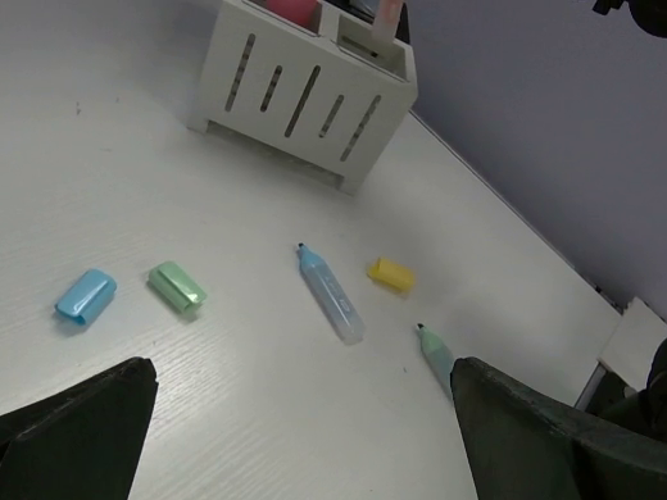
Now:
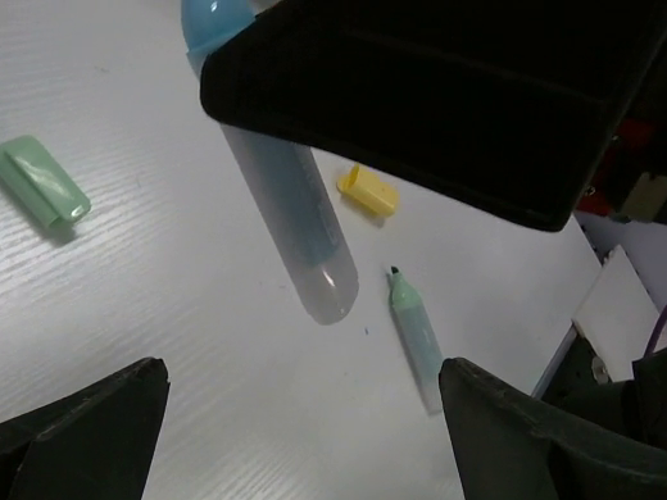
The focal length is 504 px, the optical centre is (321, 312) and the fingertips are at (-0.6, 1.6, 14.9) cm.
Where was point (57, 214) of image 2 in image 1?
[188, 301]
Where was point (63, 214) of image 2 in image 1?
[192, 301]
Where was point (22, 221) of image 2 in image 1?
[167, 310]
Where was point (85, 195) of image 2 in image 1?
[203, 290]
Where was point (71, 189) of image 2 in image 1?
[195, 288]
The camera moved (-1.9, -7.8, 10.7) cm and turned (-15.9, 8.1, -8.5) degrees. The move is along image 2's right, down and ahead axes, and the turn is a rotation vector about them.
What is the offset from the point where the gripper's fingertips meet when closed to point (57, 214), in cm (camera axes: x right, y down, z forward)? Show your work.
Match in image 1: (188, 301)
Lens distortion: small
With the camera's turn undone = (188, 301) rotated by (15.9, -8.1, 8.5) degrees = (113, 125)
Parallax in y = 125 - 214 = -89 px
Pixels from centre = 125 - 312 = -187 px
Depth = (focal length × move down - pixels from centre × move ahead) / parallax = (504 × (-7.8) - (-187) × 10.7) / (-89) = (-3931.2 - (-2000.9)) / (-89) = -1930.3 / (-89) = 21.7 cm
Right of the camera ≈ -11.5 cm
Down from the camera ≈ -4.3 cm
From the fingertips = (right, down, depth) - fingertips = (-11.5, -4.3, 21.7) - (-0.6, 1.6, 14.9) = (-10.9, -5.9, 6.8) cm
If I closed now, would that point be between the fingertips? no
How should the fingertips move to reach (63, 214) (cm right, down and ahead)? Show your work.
Match in image 1: (192, 301)
Lens distortion: small
With the camera's turn undone = (192, 301) rotated by (15.9, -8.1, 8.5) degrees = (118, 125)
Parallax in y = 125 - 214 = -89 px
Pixels from centre = 125 - 312 = -187 px
Depth = (focal length × move down - pixels from centre × move ahead) / parallax = (504 × (-7.8) - (-187) × 10.7) / (-89) = (-3931.2 - (-2000.9)) / (-89) = -1930.3 / (-89) = 21.7 cm
Right of the camera = (x - centre x) × depth / focal length = (63 - 321) × 21.7 / 504 = -11.1 cm
Down from the camera = (y - centre y) × depth / focal length = (214 - 312) × 21.7 / 504 = -4.2 cm
From the fingertips = (right, down, depth) - fingertips = (-11.1, -4.2, 21.7) - (-0.6, 1.6, 14.9) = (-10.5, -5.8, 6.8) cm
If I closed now, would that point be between the fingertips? no
